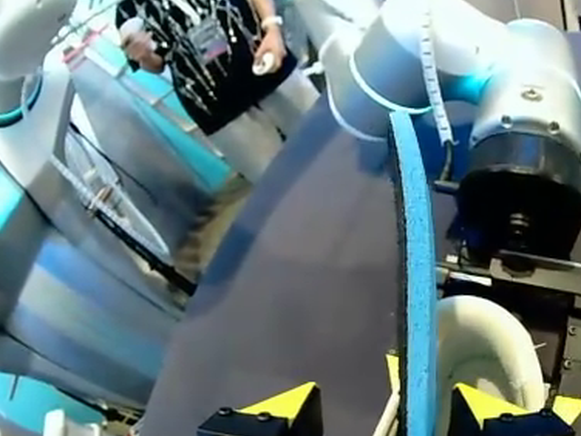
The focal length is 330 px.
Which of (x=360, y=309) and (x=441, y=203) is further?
(x=441, y=203)

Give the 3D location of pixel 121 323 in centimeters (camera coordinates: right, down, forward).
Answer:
(-36.6, 19.3, 58.8)

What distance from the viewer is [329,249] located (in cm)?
32.6

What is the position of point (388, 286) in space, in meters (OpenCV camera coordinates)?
(0.081, 0.057, 0.259)

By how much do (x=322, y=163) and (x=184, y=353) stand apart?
303mm

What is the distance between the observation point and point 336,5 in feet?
0.983

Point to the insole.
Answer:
(411,351)

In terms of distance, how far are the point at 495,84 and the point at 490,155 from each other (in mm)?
131

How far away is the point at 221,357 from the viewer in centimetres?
31.6

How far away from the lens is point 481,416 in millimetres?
64

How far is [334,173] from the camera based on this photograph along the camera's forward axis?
0.412 metres

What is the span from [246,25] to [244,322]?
856mm

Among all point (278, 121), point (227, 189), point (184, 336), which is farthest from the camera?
point (227, 189)

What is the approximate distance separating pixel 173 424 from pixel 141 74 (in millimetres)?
1991

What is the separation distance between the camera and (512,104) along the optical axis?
18.2 cm

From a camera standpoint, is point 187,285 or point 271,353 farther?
point 187,285

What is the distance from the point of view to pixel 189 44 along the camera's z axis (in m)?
0.835

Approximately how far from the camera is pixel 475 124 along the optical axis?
8.38 inches
